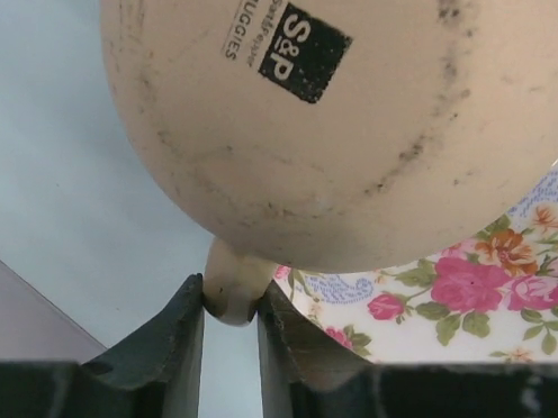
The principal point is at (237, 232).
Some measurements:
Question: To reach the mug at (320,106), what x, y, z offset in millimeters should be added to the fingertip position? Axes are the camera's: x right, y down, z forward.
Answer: (16, -39, -74)

